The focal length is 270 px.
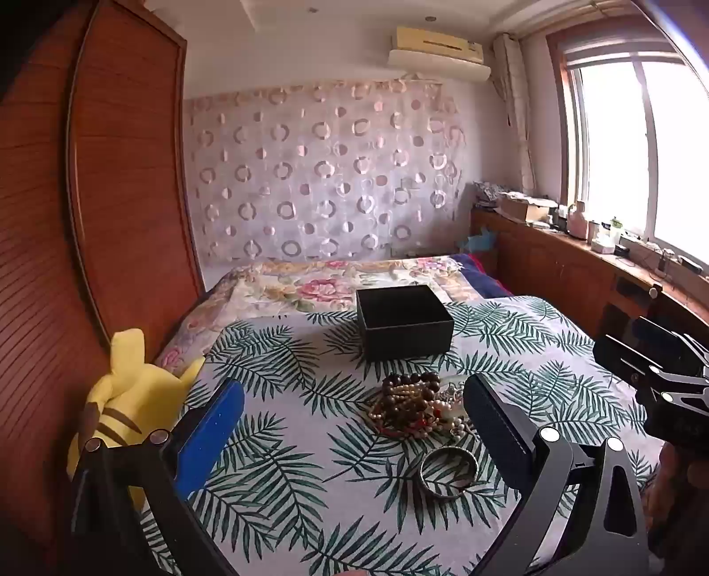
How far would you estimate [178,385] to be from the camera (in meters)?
0.523

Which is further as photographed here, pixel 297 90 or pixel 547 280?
pixel 297 90

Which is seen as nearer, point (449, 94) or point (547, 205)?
point (547, 205)

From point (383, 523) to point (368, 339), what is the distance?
0.757 feet

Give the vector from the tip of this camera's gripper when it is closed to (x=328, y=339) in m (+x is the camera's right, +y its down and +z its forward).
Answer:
(-0.042, 0.026, 0.306)

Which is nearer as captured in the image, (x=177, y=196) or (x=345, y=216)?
(x=177, y=196)

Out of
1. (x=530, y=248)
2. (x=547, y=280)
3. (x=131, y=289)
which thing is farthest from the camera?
(x=530, y=248)

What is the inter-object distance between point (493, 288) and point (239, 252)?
6.337ft

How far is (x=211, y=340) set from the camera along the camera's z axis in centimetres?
81.1

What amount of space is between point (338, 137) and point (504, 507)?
88.28 inches

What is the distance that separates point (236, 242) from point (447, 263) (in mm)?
1661

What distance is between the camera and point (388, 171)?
2.003 m

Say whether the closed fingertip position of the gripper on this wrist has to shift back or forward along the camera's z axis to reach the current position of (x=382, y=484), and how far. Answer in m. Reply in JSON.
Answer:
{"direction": "forward", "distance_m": 0.084}

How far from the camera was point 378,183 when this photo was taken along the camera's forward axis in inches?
80.41

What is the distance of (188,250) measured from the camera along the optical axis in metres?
1.169

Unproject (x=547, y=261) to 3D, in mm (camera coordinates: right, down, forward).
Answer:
(1201, -250, 1378)

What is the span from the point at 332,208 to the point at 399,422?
2.031m

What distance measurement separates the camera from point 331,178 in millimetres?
1988

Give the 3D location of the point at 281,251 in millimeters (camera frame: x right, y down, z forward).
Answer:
(-609, -420, 2197)

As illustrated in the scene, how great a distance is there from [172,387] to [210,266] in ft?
6.313

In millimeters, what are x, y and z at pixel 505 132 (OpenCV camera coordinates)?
(1360, -1525, 1823)

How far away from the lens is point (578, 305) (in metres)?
1.138

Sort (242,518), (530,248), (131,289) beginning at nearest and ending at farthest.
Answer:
1. (242,518)
2. (131,289)
3. (530,248)

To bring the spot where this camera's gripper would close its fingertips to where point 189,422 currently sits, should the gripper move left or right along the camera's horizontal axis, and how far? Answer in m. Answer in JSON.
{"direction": "left", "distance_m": 0.055}

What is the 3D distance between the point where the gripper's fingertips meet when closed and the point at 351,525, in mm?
165

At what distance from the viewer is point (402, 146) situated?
6.278 feet

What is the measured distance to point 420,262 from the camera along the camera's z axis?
5.091 feet
